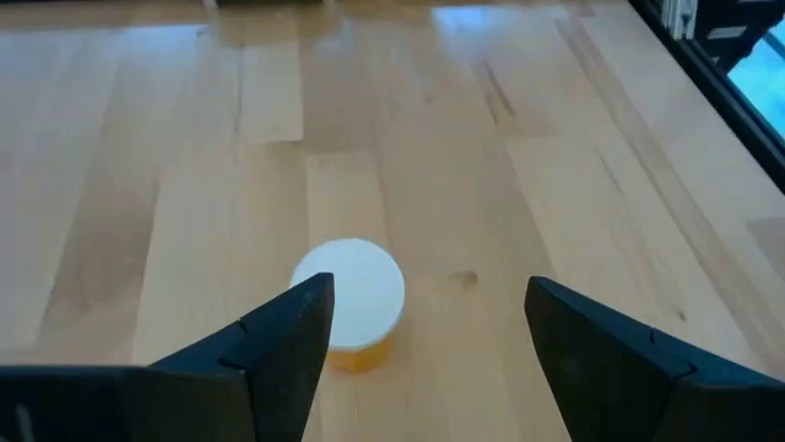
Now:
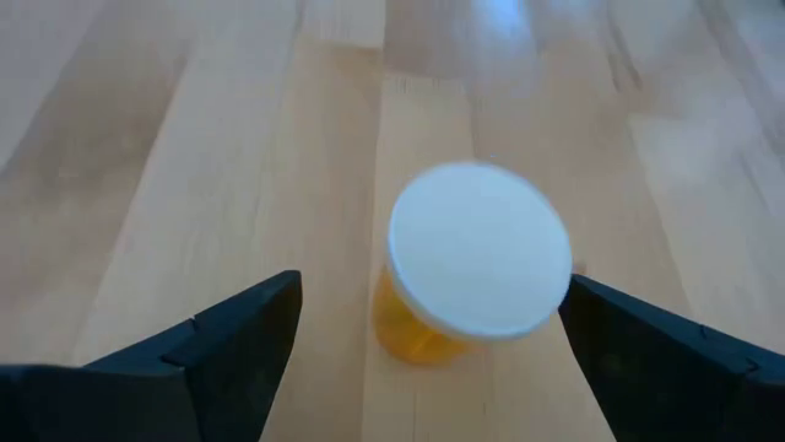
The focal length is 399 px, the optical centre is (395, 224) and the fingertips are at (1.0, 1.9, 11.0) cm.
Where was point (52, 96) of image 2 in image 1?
[68, 235]
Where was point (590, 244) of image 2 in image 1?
[478, 256]
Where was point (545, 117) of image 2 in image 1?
[437, 161]
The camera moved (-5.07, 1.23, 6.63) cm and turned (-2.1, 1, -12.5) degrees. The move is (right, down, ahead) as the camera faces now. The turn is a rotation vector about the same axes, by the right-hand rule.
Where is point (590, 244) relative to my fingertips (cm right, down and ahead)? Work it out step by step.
Same point in image 1: (478, 256)
Lens distortion: small
Without the rotation = (478, 256) rotated by (2.1, -1, 12.5) degrees = (463, 258)
Disparity in x = 463 - 590 = -127 px
Pixels from centre = 463 - 395 = 68 px
Depth = (focal length × move right - pixels from centre × move ahead) / disparity = (399 × (-5.07) - 68 × 6.63) / (-127) = (-2022.93 - 450.84) / (-127) = -2473.77 / (-127) = 19.5 cm
Right of the camera = (x - centre x) × depth / focal length = (590 - 395) × 19.5 / 399 = 9.5 cm
Down from the camera = (y - centre y) × depth / focal length = (244 - 224) × 19.5 / 399 = 1.0 cm
From the fingertips = (right, down, depth) - fingertips = (9.5, 1.0, 19.5) - (1.0, 1.9, 11.0) = (8.5, -0.9, 8.5) cm
Between the fingers? no
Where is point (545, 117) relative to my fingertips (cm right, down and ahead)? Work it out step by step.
Same point in image 1: (437, 161)
Lens distortion: small
Without the rotation = (437, 161) rotated by (2.1, -1, 12.5) degrees = (445, 156)
Disparity in x = 445 - 545 = -100 px
Pixels from centre = 445 - 395 = 50 px
Depth = (focal length × move right - pixels from centre × move ahead) / disparity = (399 × (-5.07) - 50 × 6.63) / (-100) = (-2022.93 - 331.5) / (-100) = -2354.43 / (-100) = 23.5 cm
Right of the camera = (x - centre x) × depth / focal length = (545 - 395) × 23.5 / 399 = 8.8 cm
Down from the camera = (y - centre y) × depth / focal length = (117 - 224) × 23.5 / 399 = -6.3 cm
From the fingertips = (right, down, depth) - fingertips = (8.8, -6.3, 23.5) - (1.0, 1.9, 11.0) = (7.8, -8.2, 12.5) cm
Between the fingers? no
